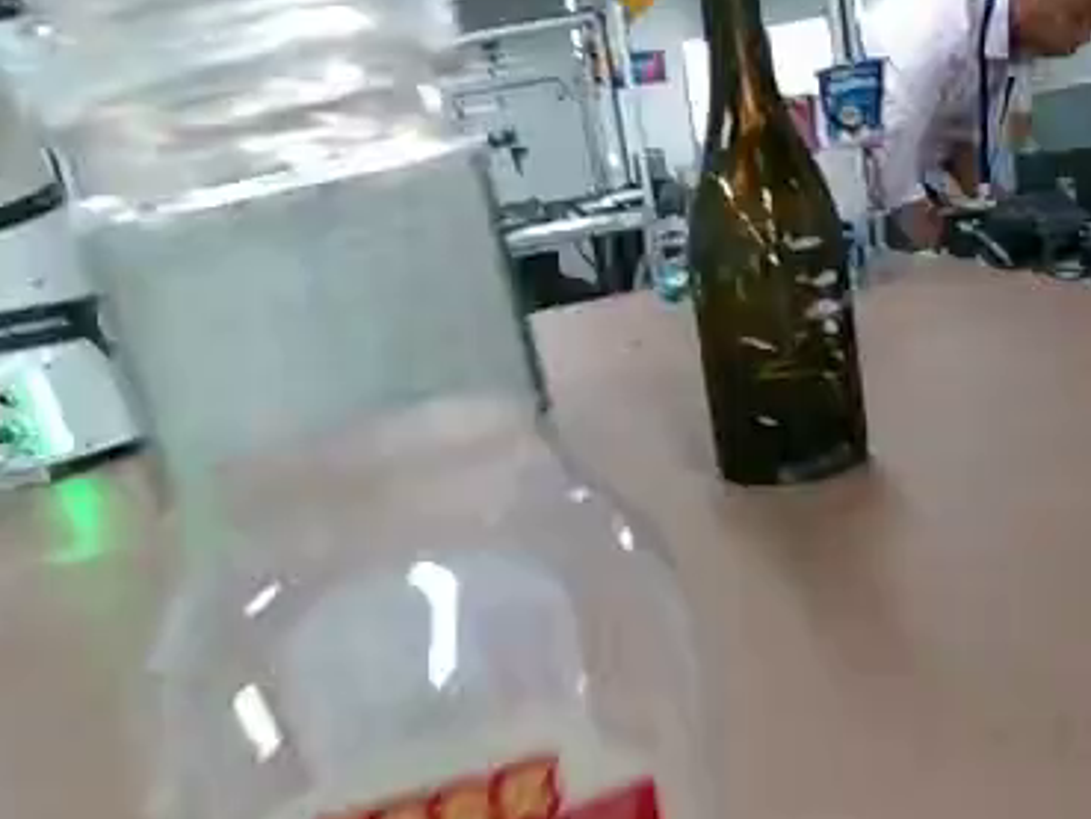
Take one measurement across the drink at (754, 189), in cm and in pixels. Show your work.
Actual span ≈ 6.7 cm
Edge pixels: (695, 196), (824, 182)
Span in the image = √((824 − 695)² + (196 − 182)²) = 130 px
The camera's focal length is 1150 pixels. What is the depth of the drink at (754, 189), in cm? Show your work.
Depth = focal length × actual span / span in the image = 1150 × 6.7 / 130 = 59.3 cm
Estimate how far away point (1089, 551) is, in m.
0.452
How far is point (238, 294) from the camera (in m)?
0.096
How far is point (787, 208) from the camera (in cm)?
58.3
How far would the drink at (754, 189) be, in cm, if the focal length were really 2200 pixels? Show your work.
Depth = focal length × actual span / span in the image = 2200 × 6.7 / 130 = 113.4 cm
